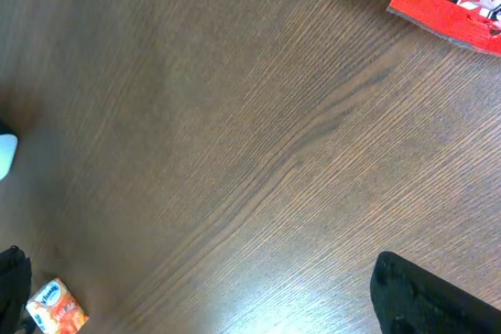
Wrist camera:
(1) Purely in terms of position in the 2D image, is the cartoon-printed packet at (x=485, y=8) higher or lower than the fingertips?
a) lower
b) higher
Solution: b)
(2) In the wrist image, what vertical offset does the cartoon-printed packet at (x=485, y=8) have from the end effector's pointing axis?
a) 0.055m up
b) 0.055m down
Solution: a)
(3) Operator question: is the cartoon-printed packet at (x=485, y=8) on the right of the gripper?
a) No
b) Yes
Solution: b)
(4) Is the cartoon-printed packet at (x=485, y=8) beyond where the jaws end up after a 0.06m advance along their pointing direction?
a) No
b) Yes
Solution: b)
